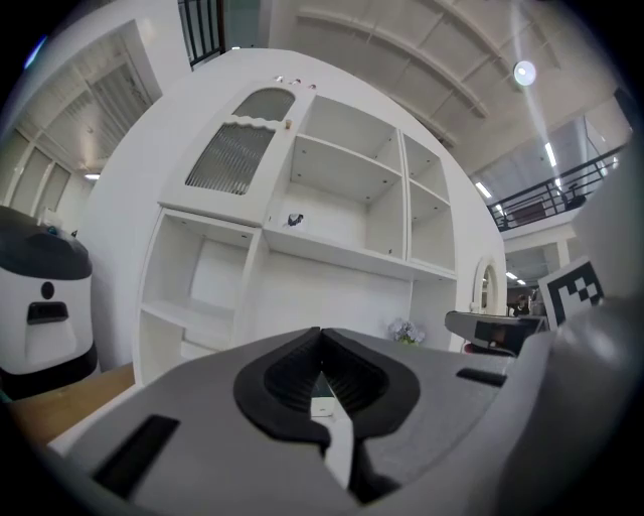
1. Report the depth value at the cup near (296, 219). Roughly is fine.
47 cm
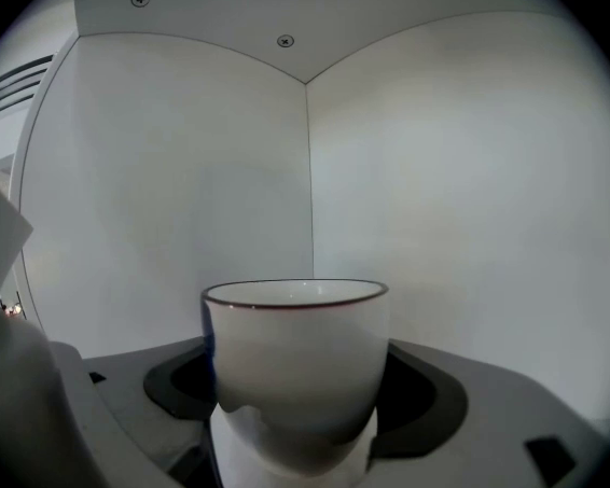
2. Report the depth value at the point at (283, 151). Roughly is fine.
15 cm
